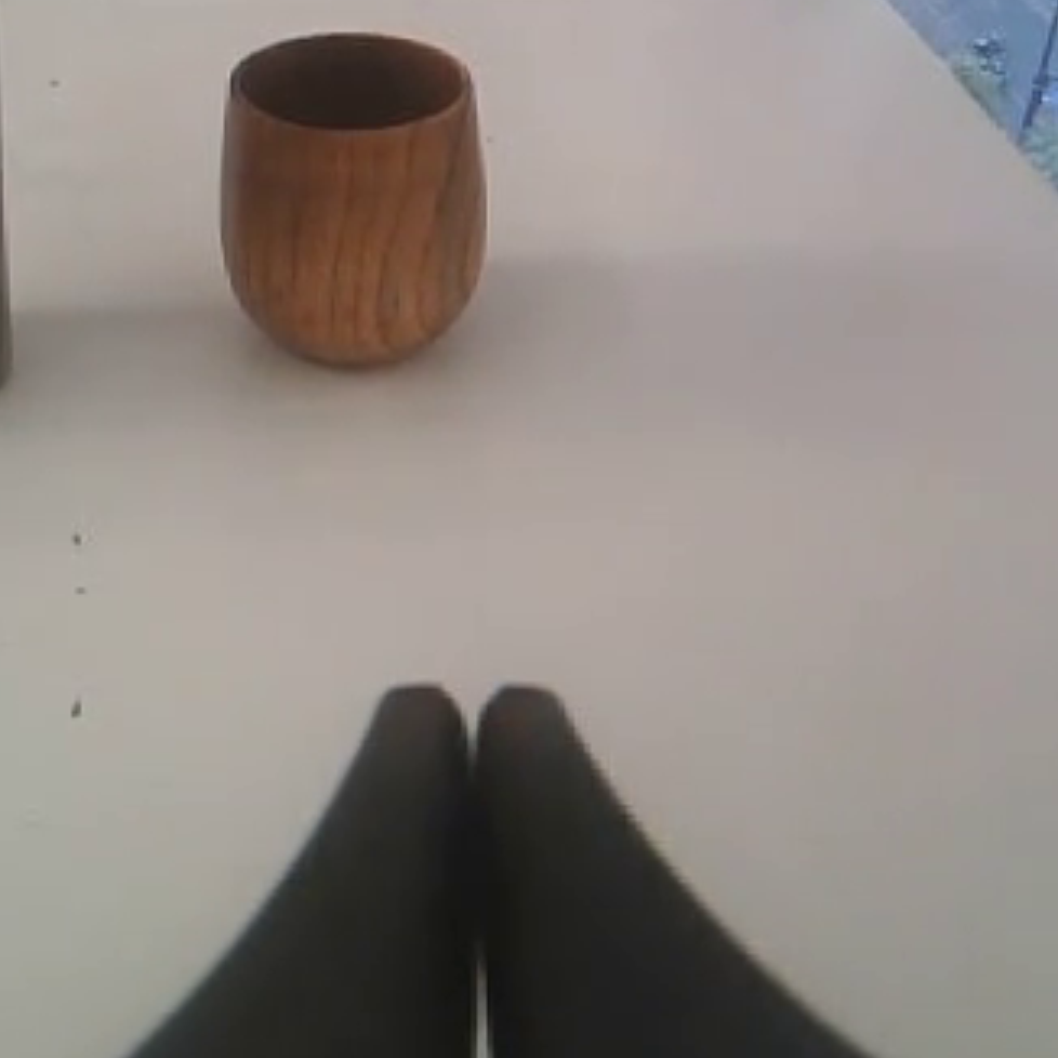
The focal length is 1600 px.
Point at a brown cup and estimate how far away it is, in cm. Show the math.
Position in the image: (352, 186)
Endpoints: (353, 34), (353, 365)
Apparent span = 365 − 34 = 331 px
True span ≈ 9.5 cm
Distance = focal length × true span / apparent span = 1600 × 9.5 / 331 = 45.9 cm
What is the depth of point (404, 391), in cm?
47.6
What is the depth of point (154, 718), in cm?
36.3
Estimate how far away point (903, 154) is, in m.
0.625
